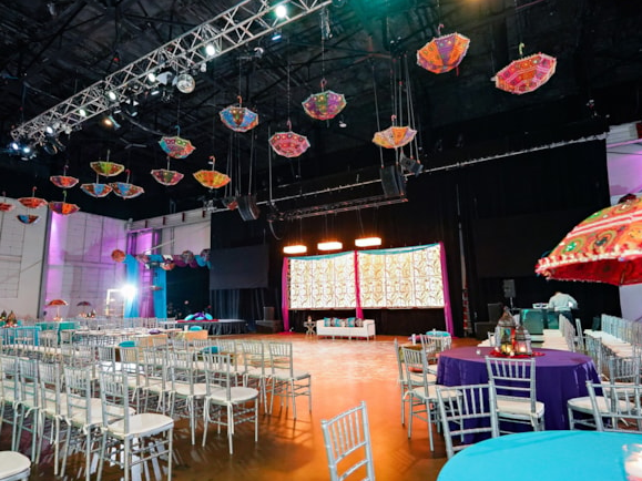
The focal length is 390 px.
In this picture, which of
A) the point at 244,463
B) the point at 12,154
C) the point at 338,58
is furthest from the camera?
the point at 12,154

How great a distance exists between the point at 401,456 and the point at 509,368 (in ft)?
3.99

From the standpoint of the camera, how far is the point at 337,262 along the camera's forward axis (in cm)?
1396

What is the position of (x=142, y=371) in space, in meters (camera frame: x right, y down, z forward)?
(-2.66, 1.96, 5.77)

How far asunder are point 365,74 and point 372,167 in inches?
105

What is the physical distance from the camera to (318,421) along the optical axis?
4.35 meters

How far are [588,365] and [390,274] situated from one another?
9276 millimetres

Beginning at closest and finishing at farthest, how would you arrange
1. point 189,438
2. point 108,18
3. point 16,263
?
point 189,438, point 108,18, point 16,263

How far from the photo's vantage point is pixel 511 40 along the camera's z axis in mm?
9027

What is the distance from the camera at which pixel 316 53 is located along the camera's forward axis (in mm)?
9125

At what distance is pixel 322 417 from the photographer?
14.6 feet

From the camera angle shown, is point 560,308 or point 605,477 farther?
point 560,308

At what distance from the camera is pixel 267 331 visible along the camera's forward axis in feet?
49.3

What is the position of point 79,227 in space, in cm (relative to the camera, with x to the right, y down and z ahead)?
(-1036, -54, 1654)

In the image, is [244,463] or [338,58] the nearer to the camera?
[244,463]

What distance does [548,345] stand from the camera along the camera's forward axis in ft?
20.0

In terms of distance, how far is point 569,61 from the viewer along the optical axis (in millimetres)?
9732

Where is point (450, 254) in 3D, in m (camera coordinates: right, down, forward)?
(3.93, 0.42, 11.87)

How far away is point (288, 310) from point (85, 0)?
1117 cm

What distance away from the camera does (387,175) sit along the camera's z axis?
965cm

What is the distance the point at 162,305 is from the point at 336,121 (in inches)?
446

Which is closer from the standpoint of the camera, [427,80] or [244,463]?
[244,463]

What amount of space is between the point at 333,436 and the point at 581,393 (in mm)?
2903
